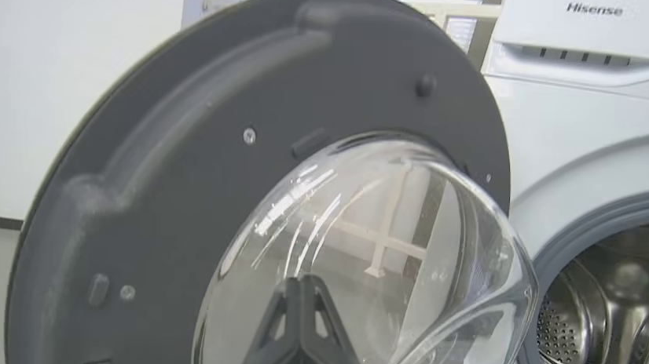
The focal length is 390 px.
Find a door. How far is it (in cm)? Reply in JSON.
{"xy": [163, 220], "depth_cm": 17.6}
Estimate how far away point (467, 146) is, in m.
0.308
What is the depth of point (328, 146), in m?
0.210
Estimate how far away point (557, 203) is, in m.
0.424
